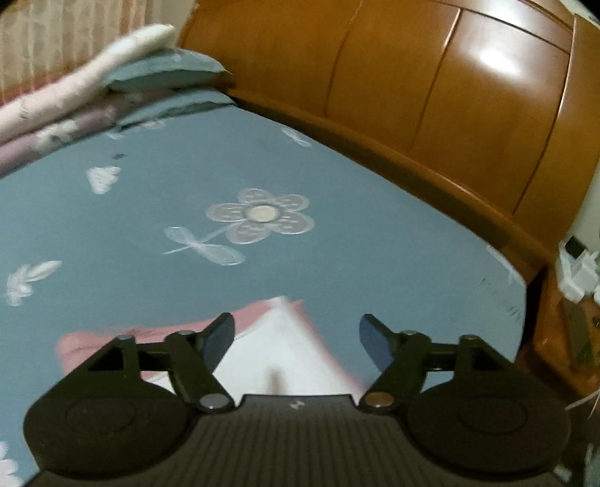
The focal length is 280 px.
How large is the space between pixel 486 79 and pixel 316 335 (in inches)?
21.48

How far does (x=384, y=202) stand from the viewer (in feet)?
1.680

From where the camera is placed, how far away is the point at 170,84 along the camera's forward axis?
74.4 centimetres

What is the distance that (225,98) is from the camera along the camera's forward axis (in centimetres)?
86.5

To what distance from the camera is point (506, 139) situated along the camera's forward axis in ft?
1.237

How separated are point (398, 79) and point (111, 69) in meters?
0.791

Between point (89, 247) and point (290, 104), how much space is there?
25.43 inches

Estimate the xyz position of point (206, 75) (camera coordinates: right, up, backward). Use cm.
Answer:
(-31.0, 61.9, -79.3)

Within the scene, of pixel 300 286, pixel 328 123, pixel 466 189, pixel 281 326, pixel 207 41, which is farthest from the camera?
pixel 207 41

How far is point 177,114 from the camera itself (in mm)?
770

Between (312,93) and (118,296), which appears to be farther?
(312,93)

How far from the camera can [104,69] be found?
54.2 centimetres

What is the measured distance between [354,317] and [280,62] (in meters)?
0.756

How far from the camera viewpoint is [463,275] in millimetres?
389

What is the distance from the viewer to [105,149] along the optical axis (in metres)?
0.569

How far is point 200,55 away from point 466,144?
87.7 cm

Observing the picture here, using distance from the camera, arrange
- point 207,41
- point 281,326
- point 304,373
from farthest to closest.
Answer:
point 207,41, point 281,326, point 304,373

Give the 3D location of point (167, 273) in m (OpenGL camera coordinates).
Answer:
(-0.162, -0.025, -0.325)

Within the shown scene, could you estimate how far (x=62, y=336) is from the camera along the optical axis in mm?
228

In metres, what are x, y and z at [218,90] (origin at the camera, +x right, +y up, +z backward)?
(-0.289, 0.607, -0.879)

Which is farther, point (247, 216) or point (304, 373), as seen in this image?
point (247, 216)

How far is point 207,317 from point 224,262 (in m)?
0.086

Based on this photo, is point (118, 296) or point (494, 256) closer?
point (118, 296)
